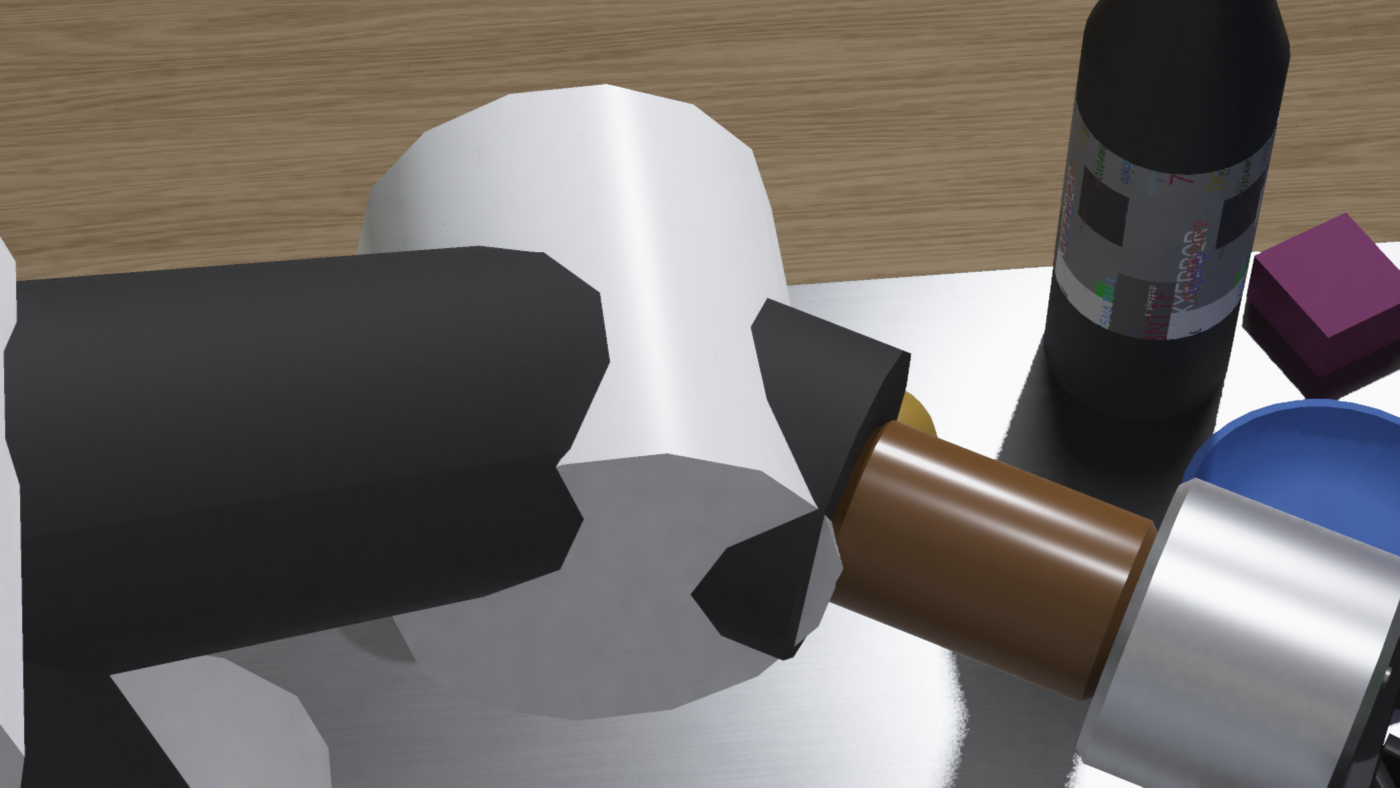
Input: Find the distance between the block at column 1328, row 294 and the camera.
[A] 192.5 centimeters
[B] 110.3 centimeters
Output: B
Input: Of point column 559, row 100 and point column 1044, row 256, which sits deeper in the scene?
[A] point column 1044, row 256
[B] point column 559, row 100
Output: A
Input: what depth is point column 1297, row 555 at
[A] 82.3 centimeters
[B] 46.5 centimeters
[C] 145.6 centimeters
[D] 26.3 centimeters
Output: A
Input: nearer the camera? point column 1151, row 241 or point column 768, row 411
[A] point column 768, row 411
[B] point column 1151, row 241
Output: A
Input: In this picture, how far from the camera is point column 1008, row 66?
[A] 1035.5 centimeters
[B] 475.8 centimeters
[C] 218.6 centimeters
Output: C
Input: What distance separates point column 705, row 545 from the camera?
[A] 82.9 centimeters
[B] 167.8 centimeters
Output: A
